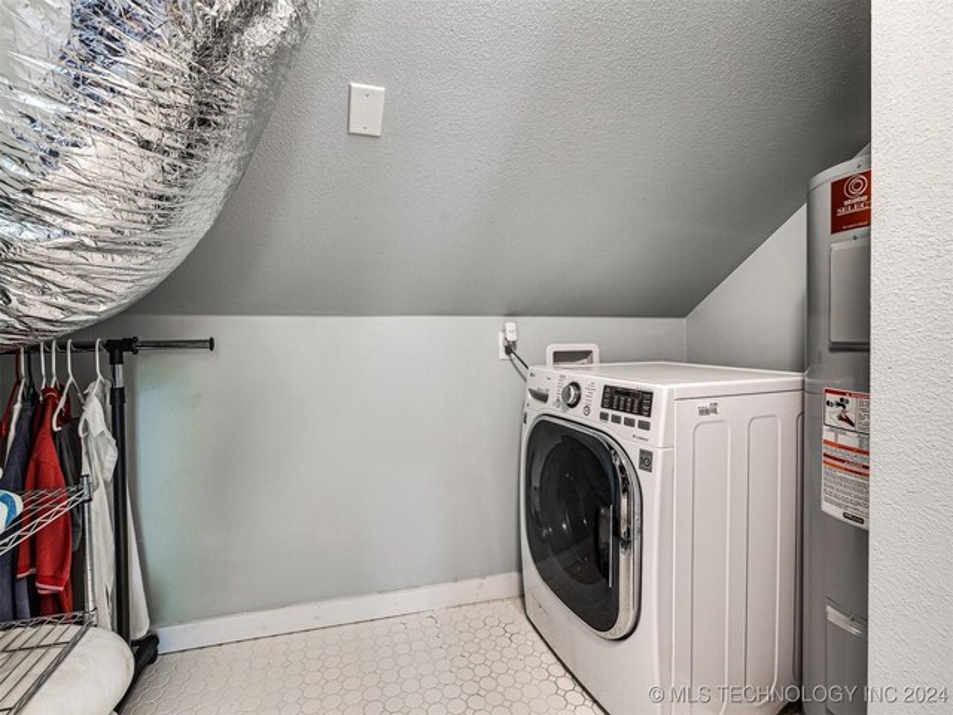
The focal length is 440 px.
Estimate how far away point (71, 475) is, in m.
1.22
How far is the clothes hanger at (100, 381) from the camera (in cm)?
124.5
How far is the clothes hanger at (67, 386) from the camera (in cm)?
118.2
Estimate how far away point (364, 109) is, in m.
1.02
